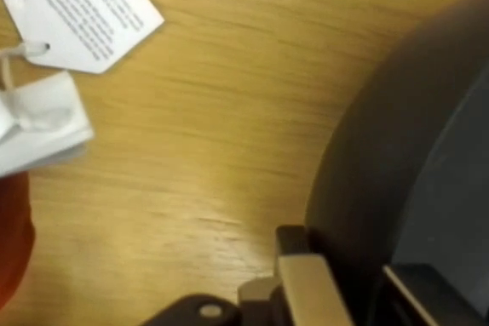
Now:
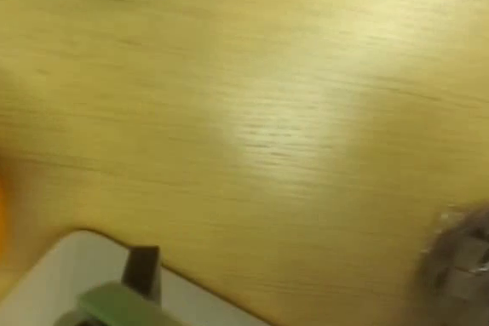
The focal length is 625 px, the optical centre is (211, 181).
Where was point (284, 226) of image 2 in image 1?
out of view
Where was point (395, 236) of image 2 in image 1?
out of view
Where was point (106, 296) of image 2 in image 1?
on the gripper
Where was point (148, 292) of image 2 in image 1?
on the gripper
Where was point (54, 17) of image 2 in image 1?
out of view
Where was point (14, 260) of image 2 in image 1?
out of view
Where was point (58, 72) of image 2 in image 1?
out of view
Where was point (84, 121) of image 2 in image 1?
out of view
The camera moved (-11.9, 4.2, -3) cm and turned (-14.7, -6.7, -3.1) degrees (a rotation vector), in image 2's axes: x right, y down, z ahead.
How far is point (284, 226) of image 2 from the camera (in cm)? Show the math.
In image 1: out of view, so can't triangulate
Depth by eye: about 31.2 cm
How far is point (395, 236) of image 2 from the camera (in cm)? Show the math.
In image 1: out of view, so can't triangulate
Depth by eye: about 32.2 cm
